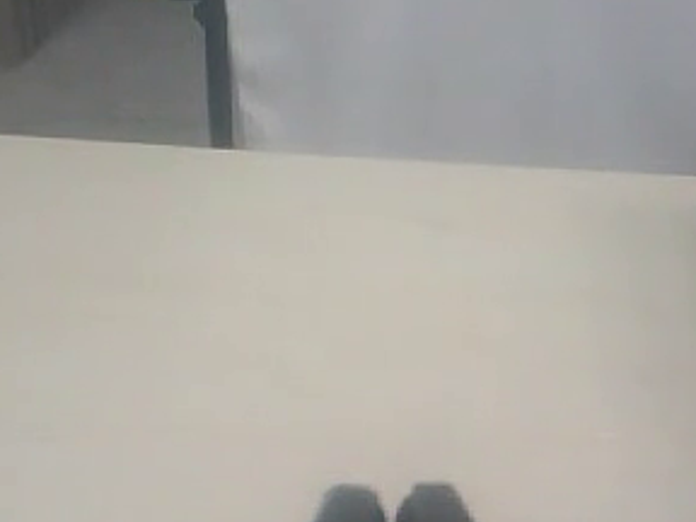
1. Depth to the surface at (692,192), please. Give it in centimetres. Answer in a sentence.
The range from the camera to the surface at (692,192) is 66.9 cm.
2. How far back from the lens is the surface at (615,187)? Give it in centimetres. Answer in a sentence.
Relative to the camera, the surface at (615,187) sits at a depth of 66.9 cm.
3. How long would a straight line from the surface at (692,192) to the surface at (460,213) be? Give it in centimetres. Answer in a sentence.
The distance from the surface at (692,192) to the surface at (460,213) is 14.3 cm.
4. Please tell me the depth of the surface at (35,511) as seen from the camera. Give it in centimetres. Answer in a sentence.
Measured from the camera, the surface at (35,511) is 40.6 cm away.
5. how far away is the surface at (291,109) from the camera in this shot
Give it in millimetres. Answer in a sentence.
Along the camera's viewing axis, the surface at (291,109) is 1017 mm out.
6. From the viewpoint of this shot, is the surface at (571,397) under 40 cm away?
Nope.
